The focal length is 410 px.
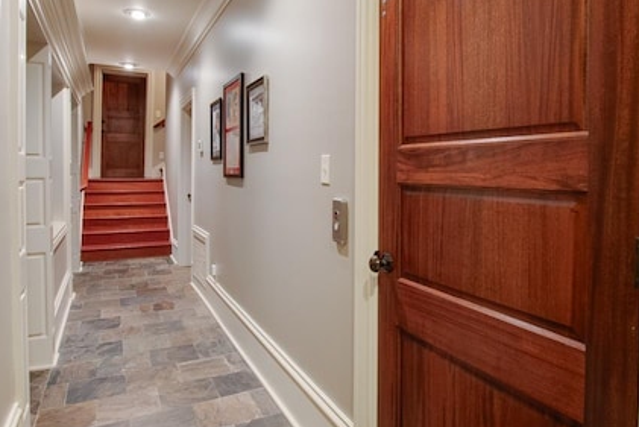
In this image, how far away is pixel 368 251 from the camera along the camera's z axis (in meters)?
1.42

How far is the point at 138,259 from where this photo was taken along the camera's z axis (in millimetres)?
5996

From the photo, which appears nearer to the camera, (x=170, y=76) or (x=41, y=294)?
(x=41, y=294)

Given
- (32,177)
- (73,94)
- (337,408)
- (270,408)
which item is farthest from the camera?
(73,94)

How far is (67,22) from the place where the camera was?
2990 mm

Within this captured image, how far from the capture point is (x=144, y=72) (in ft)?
26.9

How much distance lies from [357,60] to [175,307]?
10.5 feet

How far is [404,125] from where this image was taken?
1189 mm

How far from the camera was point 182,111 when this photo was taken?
5140mm

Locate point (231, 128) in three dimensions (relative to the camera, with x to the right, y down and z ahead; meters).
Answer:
(-0.62, -0.63, 2.99)

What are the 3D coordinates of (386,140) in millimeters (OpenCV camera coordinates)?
(220, -239, 1274)

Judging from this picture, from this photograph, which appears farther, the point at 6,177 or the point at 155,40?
the point at 155,40

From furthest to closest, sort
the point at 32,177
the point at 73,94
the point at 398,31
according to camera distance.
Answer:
the point at 73,94 > the point at 32,177 > the point at 398,31

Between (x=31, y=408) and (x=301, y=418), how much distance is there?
1.39m

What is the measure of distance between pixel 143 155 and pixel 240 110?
6525 mm

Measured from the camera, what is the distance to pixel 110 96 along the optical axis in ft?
27.3

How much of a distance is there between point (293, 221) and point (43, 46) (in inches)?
81.5

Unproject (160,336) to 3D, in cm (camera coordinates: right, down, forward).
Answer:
(-114, 88, 324)

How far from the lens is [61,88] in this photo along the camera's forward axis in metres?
3.61

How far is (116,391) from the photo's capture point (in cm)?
248

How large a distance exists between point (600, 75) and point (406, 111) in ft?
1.87

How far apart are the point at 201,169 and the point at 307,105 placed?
107 inches

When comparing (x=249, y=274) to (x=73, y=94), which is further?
(x=73, y=94)
